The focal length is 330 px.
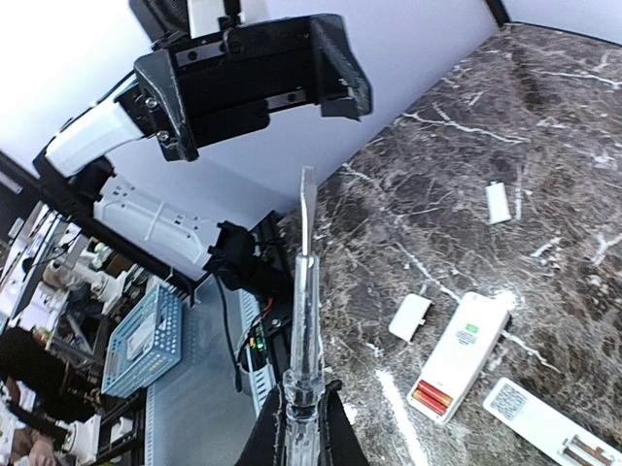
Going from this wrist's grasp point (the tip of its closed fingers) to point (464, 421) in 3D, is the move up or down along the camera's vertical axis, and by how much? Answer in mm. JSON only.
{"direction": "down", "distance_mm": 134}

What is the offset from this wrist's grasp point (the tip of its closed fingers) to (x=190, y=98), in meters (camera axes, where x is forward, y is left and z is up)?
(0.094, 0.069, 0.136)

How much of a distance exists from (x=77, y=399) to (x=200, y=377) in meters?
2.20

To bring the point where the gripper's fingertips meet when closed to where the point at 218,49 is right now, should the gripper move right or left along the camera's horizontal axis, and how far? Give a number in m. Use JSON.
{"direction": "left", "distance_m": 0.051}

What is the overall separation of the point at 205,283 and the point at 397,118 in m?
0.57

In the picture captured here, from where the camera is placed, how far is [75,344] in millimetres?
2791

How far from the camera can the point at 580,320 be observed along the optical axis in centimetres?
23.4

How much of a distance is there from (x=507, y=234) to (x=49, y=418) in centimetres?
113.6

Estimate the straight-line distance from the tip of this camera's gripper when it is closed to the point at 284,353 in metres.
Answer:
0.41

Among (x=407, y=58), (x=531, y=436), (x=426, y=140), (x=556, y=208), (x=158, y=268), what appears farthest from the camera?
(x=158, y=268)

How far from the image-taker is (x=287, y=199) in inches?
28.68

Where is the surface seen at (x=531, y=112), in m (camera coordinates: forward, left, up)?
(0.397, -0.346, 0.183)

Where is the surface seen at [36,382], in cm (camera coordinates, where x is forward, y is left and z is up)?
(168.4, 189.3, -106.0)

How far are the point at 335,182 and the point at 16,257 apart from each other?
391.3 centimetres

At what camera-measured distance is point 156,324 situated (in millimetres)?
669

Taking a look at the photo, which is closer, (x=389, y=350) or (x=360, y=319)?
(x=389, y=350)

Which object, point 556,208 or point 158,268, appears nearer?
point 556,208

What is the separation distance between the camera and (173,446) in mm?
520

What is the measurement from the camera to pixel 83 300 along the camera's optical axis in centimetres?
274.8

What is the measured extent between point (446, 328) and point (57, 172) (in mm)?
527

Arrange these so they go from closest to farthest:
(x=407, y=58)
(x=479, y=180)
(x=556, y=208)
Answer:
(x=556, y=208) < (x=479, y=180) < (x=407, y=58)

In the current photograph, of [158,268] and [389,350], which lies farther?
[158,268]

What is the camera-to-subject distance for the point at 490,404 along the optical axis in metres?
0.24

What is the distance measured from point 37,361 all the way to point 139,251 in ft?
6.93

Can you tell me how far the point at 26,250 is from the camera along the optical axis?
2.67 meters

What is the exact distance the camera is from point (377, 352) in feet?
1.25

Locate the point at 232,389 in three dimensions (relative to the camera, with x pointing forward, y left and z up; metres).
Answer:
(0.510, 0.116, -0.263)
